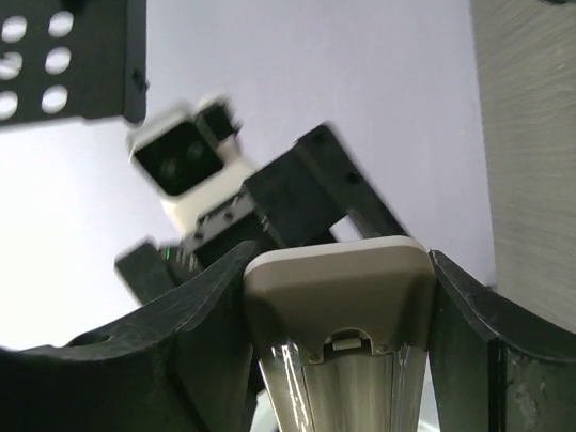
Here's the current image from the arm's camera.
Depth estimate for pixel column 66, row 288, please. Answer: 81.7 centimeters
the camera and the remote control at column 339, row 315 less than 6.6 centimeters apart? Reply YES or NO. Answer: NO
Of the two, pixel column 570, row 190 and pixel column 409, row 328, which one is farther back? Answer: Pixel column 570, row 190
Estimate the camera's range to pixel column 304, row 107. Answer: 77.2 centimeters
